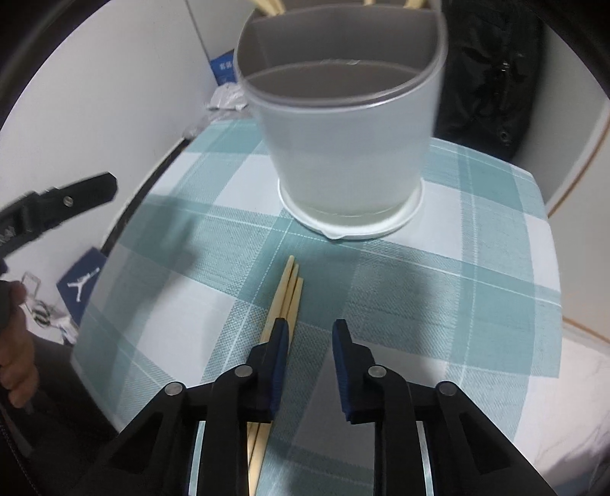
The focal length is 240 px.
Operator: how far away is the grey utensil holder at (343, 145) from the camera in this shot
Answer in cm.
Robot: 9.2 cm
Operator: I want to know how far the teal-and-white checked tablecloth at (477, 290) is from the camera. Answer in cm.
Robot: 13.3 cm
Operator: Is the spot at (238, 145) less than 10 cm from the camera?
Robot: No
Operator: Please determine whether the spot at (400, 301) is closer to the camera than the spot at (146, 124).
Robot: Yes
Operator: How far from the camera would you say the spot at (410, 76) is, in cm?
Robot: 6.5 cm
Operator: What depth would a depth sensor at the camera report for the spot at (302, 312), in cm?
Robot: 14.5 cm
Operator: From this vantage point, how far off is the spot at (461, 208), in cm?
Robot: 16.4 cm
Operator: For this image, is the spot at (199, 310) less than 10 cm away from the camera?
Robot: No
